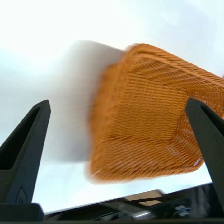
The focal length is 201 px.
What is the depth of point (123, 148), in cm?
36.0
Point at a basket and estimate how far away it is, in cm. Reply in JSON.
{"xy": [156, 118], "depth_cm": 40.7}
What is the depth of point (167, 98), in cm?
40.3
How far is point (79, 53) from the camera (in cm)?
29.2
